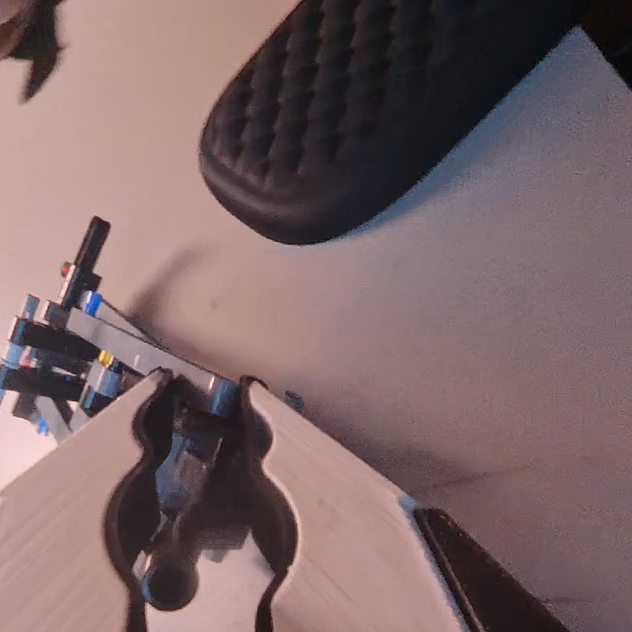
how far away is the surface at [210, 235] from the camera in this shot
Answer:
Approx. 11.8 inches
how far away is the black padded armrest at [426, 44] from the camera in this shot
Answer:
Approx. 10.5 inches
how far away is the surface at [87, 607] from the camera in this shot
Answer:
Approx. 2.7 inches
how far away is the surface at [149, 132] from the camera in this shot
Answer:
Approx. 15.0 inches
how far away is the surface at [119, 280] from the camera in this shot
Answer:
Approx. 12.5 inches
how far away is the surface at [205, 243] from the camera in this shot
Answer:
Approx. 11.8 inches
